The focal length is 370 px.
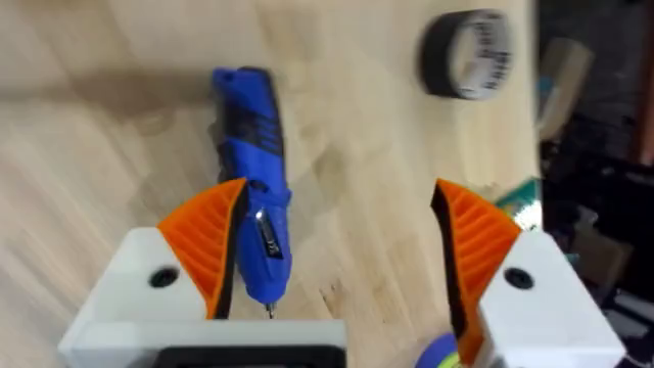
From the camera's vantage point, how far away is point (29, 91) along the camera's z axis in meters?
0.239

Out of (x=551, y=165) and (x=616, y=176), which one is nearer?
(x=616, y=176)

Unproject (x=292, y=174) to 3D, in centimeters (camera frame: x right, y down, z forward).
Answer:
(-3.6, -0.4, 35.1)

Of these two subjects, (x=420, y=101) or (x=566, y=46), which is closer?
(x=420, y=101)

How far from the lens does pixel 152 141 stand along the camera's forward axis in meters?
0.284

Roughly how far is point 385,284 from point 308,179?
0.601ft

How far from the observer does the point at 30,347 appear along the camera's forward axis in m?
0.280

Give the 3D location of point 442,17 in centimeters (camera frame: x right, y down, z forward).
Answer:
(11.2, -16.1, 37.5)

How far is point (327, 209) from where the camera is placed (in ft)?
1.256

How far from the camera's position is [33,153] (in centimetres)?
25.0

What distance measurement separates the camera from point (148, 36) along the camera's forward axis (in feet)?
0.860

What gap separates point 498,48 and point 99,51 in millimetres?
354

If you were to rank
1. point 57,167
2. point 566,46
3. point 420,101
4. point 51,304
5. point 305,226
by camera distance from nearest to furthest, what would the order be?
point 57,167 < point 51,304 < point 305,226 < point 420,101 < point 566,46

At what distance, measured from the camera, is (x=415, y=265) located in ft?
1.555

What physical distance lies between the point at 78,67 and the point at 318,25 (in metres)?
0.183

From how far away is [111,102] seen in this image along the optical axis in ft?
0.864

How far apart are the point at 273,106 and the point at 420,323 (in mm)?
375
